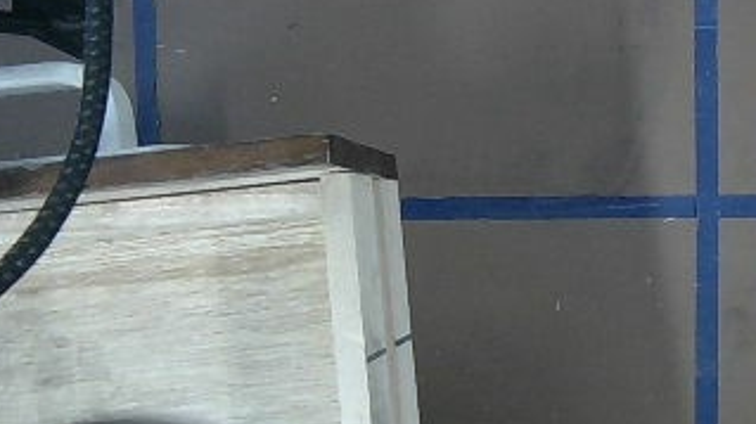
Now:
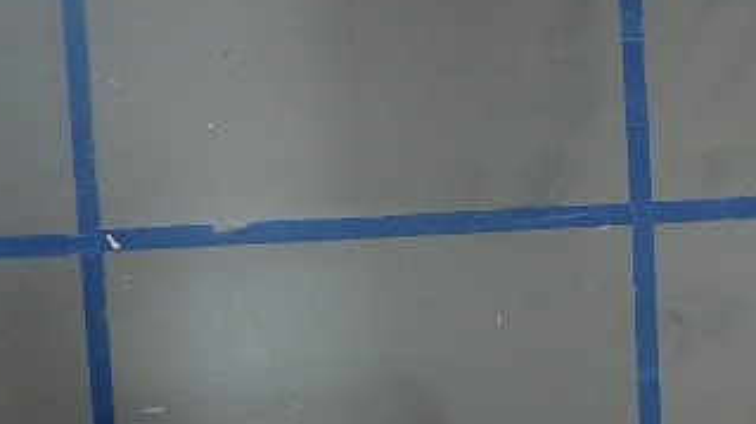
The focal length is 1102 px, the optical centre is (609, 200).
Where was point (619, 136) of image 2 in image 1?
[688, 126]
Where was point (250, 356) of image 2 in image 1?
hidden
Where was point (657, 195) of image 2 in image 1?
[724, 188]
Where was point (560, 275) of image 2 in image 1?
[620, 266]
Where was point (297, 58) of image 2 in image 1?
[363, 33]
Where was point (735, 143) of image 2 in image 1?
out of view
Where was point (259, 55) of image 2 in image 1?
[325, 29]
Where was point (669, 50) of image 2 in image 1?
[743, 40]
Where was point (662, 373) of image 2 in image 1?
[720, 370]
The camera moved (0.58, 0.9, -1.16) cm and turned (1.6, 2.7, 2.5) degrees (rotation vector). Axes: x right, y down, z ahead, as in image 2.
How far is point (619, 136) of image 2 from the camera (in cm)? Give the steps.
Match in image 1: (688, 126)
Lens distortion: small
Without the rotation = (688, 126) rotated by (-1.6, -2.7, -2.5) degrees = (633, 155)
Shift in y = 155 − 136 = 19 px
Pixels from centre = 155 − 200 = -45 px
Depth = (focal length × move down − pixels from centre × move ahead) / shift = (1102 × 0.9 − (-45) × (-1.16)) / 19 = (991.8 − 52.2) / 19 = 939.6 / 19 = 49.5 cm
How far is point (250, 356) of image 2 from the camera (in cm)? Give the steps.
Match in image 1: hidden, so can't triangulate
Depth by eye ≈ 49.2 cm
